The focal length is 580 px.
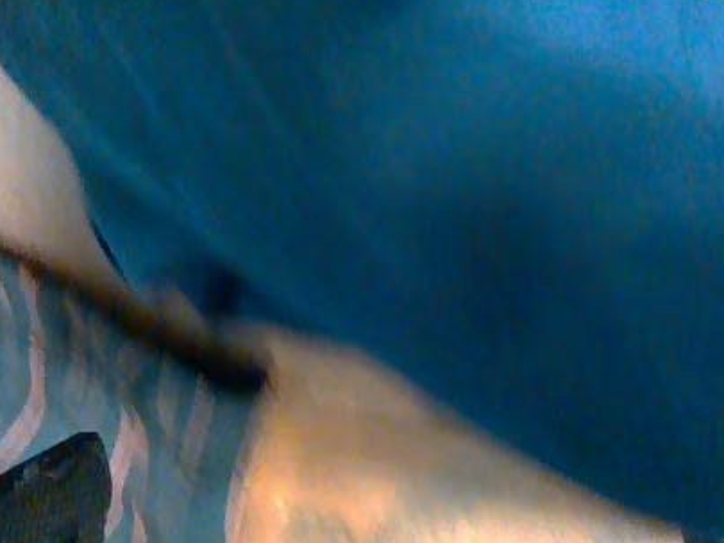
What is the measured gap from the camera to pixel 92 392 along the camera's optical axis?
0.408 feet

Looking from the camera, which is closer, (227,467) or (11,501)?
(11,501)

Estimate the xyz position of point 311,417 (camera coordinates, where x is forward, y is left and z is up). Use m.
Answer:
(0.110, 0.009, -0.027)

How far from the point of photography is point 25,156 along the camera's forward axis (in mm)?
114

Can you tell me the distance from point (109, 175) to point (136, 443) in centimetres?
5.6

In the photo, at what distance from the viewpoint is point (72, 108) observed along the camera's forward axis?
0.353 ft

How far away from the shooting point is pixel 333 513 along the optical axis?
11.3 cm

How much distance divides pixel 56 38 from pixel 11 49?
0.01 meters

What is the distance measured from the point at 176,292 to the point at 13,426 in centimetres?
5.7

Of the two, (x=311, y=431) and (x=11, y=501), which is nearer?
(x=11, y=501)

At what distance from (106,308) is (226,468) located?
40 mm

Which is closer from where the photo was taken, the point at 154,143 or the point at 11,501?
the point at 11,501

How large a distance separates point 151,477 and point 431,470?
0.202 ft

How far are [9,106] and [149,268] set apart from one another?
1.58 inches

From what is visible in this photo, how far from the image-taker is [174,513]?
0.413 ft

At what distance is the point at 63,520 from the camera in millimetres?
86

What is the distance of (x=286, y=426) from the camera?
0.11m

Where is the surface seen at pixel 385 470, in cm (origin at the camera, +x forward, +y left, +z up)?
(10.7, -0.4, -3.7)

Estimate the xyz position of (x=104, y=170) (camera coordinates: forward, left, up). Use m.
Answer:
(0.109, 0.047, 0.019)

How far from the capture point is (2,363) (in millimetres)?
130

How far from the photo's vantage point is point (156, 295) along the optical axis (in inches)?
4.47
